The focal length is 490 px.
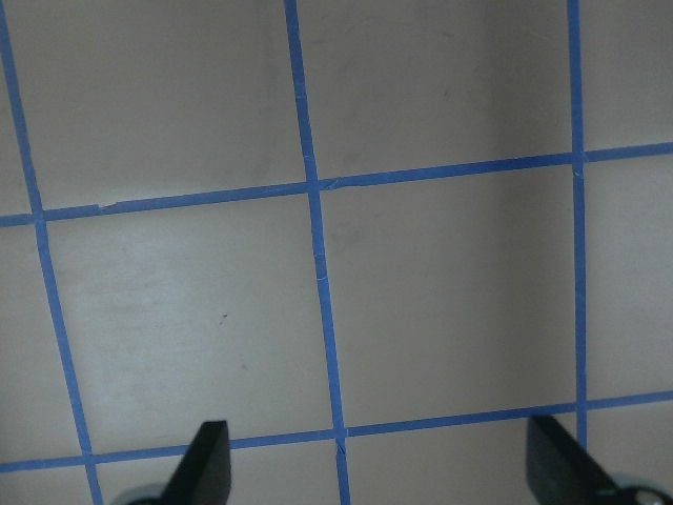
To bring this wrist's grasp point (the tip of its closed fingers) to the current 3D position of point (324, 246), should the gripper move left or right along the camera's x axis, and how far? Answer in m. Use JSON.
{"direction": "left", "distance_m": 0.025}

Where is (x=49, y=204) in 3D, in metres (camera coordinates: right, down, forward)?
(-0.256, -0.042, 0.433)

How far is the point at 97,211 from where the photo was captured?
0.43 metres

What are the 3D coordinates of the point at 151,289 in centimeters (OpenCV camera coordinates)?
(-17.1, 3.4, 44.8)

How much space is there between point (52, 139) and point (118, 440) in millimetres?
287

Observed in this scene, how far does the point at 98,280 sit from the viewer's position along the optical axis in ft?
1.46

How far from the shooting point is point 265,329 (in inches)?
17.99

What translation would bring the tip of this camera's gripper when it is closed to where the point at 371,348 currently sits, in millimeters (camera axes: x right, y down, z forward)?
(19, 33, 303)

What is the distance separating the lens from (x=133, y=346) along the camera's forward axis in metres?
0.46

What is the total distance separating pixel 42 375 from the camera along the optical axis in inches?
18.07

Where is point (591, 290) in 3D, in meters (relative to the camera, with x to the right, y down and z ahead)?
(0.237, 0.036, 0.457)

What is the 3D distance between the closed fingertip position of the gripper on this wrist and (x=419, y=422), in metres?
0.34

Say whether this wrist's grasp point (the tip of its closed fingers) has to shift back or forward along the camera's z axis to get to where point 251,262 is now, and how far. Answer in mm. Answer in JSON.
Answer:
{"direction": "forward", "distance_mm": 286}

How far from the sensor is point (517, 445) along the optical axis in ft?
1.58

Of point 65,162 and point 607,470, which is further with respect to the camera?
point 607,470

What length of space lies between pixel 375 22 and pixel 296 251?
0.21 meters

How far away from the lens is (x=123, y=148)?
426mm

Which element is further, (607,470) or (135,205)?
(607,470)

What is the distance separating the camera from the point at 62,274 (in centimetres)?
44.4

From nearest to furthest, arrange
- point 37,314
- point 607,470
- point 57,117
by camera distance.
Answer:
point 57,117 < point 37,314 < point 607,470

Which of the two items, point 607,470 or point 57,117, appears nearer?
point 57,117

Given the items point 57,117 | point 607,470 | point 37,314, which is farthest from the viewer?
point 607,470

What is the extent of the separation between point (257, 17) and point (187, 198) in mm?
165

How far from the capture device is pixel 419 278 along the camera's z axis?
0.45 meters

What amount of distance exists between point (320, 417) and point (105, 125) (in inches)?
12.97

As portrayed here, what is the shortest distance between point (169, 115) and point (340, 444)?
1.130 feet

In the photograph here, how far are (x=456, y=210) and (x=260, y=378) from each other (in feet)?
0.79
